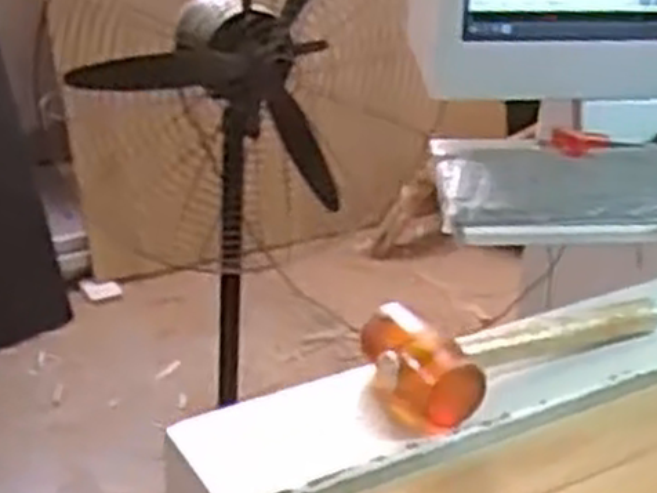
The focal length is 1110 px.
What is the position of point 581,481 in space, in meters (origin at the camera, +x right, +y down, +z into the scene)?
(0.198, 0.183, 0.852)

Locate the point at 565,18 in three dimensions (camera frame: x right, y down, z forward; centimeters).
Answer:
(25.9, -24.9, 121.2)

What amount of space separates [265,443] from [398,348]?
129mm

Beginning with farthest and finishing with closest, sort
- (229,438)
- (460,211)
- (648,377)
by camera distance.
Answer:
(460,211), (648,377), (229,438)

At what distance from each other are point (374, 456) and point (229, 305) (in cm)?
113.5

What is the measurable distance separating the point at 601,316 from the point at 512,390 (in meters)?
0.12

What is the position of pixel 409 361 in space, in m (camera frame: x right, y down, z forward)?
(0.063, 0.089, 0.855)

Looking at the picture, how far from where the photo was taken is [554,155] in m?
1.19

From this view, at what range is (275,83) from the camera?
66.42 inches

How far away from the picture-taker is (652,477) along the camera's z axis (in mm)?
857

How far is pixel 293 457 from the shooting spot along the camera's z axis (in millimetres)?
858

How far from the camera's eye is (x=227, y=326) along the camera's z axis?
200.4 centimetres

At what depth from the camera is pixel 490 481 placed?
843 mm

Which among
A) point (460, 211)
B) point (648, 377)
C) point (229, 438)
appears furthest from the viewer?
point (460, 211)

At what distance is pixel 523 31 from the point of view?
122.4cm

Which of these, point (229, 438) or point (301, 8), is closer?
point (229, 438)

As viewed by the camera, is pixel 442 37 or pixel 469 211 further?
pixel 442 37

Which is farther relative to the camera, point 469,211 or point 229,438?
point 469,211

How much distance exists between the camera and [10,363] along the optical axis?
111.31 inches

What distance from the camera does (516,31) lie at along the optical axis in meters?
1.22

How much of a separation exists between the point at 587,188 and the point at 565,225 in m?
0.13

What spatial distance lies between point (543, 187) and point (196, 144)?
0.76 m

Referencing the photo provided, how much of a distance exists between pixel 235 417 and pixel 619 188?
0.49 m
